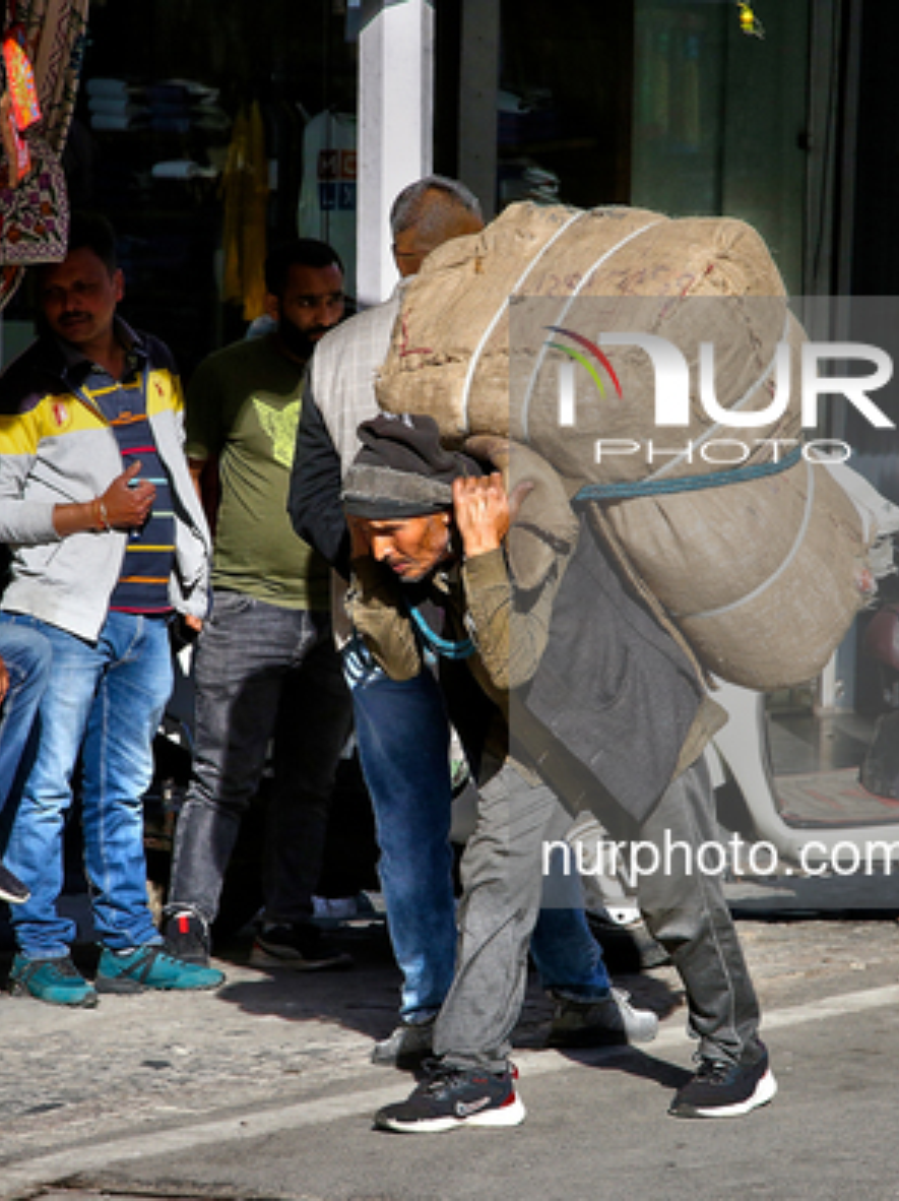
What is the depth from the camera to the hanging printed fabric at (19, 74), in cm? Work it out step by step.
Edges: (11, 37), (28, 128)
Actual size across the line of sight ≈ 24.4 cm
Size in the image = √((28 − 11)² + (128 − 37)²) = 93 px
Focal length ≈ 4370 px
Depth = focal length × actual size / size in the image = 4370 × 24.4 / 93 = 1146.5 cm
